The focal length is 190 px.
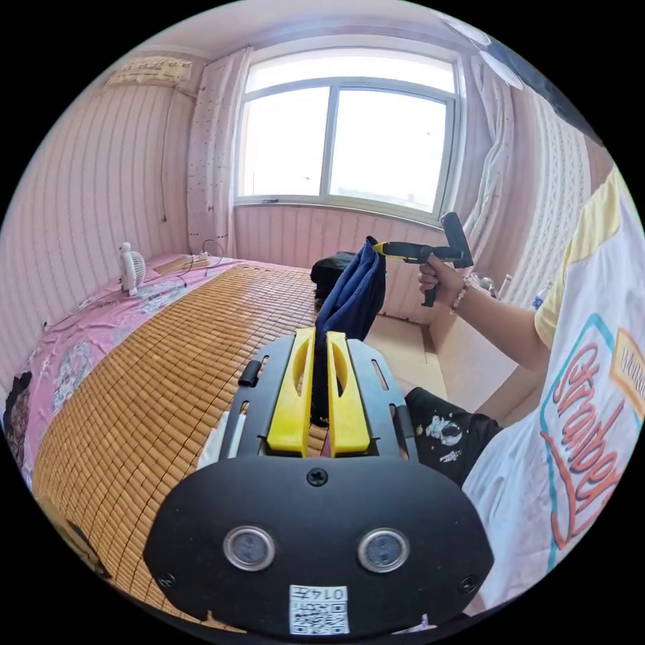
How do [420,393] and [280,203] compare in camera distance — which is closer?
[420,393]

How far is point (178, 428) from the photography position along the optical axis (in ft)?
1.140

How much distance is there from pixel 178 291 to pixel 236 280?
35.7 centimetres

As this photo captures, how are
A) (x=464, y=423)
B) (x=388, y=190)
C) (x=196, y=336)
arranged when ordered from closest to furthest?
(x=464, y=423) < (x=196, y=336) < (x=388, y=190)

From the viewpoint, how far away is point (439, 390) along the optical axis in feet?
4.000

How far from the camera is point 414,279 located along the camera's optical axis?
1.586 meters

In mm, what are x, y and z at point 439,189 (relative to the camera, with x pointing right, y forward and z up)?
(1003, 1215, 1214)

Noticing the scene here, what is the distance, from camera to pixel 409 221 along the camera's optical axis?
1325mm

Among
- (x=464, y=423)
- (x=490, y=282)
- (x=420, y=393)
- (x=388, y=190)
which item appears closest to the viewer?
(x=464, y=423)

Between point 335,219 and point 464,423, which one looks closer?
point 464,423

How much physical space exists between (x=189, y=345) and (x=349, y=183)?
5.881 feet

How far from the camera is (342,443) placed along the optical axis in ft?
0.199

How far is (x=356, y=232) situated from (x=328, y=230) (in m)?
0.255

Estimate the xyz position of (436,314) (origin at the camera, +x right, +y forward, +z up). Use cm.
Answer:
(111.8, 172.0, 14.1)

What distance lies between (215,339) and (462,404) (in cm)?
138.6

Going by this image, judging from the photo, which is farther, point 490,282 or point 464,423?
point 490,282

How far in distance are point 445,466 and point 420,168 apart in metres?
1.984

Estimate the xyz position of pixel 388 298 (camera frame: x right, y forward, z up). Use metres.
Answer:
(0.613, 1.792, 0.289)

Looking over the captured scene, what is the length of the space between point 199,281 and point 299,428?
1.246 m

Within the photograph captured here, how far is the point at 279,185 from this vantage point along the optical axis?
1598 millimetres

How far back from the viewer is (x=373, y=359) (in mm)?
97

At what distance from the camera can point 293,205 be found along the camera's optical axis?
1503 mm

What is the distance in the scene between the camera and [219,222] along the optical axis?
1544 mm
